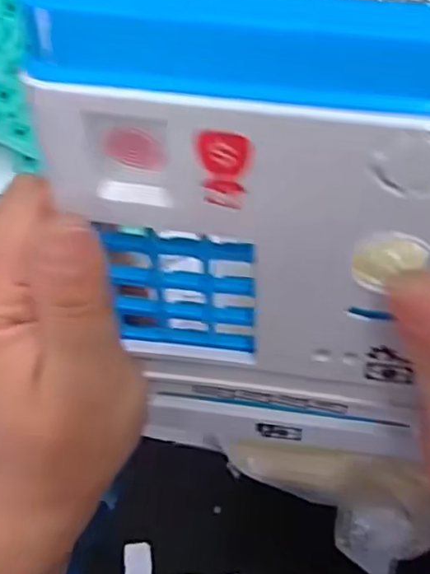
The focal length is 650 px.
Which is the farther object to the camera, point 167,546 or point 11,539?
point 167,546

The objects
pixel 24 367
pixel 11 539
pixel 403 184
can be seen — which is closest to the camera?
pixel 403 184

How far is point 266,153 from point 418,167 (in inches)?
1.38

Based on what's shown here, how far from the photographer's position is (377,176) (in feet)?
0.48

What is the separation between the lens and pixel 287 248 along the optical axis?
16.9 cm

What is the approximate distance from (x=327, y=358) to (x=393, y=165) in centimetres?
7.8

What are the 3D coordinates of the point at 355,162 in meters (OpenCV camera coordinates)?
(0.032, -0.028, 0.144)

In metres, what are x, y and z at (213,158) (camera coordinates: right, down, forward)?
(0.000, -0.030, 0.150)

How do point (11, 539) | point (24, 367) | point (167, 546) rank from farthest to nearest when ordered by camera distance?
1. point (167, 546)
2. point (11, 539)
3. point (24, 367)

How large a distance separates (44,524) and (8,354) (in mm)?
70

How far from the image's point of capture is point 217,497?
1.327 feet

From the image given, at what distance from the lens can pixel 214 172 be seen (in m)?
0.15

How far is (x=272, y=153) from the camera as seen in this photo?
0.484 feet

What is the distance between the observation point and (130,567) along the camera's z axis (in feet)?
1.39

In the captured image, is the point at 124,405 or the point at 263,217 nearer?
the point at 263,217

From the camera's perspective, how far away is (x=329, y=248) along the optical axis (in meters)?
0.17

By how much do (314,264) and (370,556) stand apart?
0.655 ft

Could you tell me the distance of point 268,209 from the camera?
16.0 cm

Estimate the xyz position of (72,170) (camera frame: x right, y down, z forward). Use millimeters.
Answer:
(-35, -30, 165)

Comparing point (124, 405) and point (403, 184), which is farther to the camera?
point (124, 405)

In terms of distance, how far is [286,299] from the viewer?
0.609 feet

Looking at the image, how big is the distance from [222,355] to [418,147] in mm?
102
